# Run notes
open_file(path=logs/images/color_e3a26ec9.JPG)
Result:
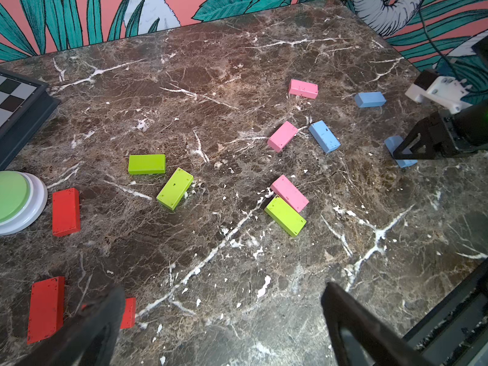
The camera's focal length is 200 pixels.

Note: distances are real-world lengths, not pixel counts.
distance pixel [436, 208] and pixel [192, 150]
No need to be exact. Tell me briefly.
Close to 46 cm.
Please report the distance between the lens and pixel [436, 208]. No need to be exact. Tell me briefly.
Somewhere near 42 cm.
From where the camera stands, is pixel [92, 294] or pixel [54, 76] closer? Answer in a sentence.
Pixel [92, 294] is nearer the lens.
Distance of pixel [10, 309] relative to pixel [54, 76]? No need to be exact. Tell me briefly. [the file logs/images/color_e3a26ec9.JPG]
Straight line: 39 cm.
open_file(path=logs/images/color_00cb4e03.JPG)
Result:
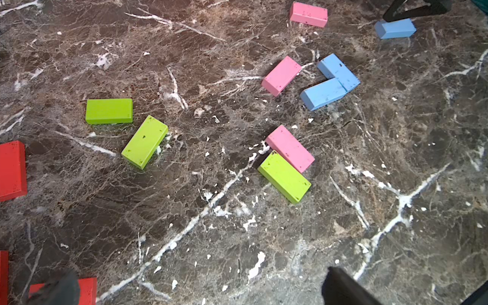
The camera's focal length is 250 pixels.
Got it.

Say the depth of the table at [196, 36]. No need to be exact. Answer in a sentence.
It's 39 cm away.
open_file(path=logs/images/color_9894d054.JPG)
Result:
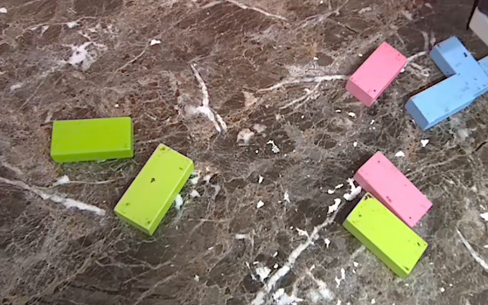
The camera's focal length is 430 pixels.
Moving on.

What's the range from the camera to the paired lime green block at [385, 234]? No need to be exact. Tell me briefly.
Around 32 cm.
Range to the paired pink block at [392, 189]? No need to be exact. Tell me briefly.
Looks like 34 cm.
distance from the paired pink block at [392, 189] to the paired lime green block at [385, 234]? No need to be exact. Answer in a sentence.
My estimate is 4 cm.
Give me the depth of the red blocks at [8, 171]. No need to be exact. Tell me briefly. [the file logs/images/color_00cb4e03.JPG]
Roughly 25 cm.
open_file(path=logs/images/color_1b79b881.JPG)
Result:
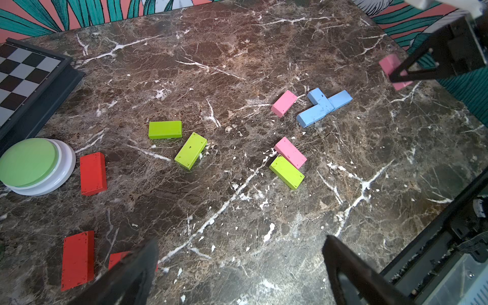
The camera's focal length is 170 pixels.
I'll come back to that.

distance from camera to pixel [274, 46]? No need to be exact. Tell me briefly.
Close to 46 cm.
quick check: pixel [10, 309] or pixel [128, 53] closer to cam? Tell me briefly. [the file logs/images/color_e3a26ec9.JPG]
Pixel [10, 309], it seems.
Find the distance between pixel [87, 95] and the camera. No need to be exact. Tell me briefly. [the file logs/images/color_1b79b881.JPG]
34 cm from the camera.
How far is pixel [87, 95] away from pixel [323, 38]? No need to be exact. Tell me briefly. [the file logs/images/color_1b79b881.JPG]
Straight line: 61 cm.
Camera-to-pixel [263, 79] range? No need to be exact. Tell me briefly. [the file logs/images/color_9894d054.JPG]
Approximately 40 cm.
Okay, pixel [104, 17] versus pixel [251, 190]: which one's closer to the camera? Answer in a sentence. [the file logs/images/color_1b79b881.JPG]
That would be pixel [251, 190].
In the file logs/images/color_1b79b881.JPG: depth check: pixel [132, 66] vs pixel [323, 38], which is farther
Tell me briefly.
Looks like pixel [323, 38].
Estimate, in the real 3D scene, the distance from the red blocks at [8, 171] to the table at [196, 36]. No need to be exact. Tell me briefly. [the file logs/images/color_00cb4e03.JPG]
roughly 31 cm
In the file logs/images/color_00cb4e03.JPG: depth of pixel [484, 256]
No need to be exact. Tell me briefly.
Somewhere near 38 cm.
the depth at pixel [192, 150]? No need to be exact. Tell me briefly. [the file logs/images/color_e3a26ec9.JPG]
Somewhere near 36 cm.
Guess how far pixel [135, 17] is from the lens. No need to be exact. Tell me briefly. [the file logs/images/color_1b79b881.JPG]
Somewhere near 44 cm.
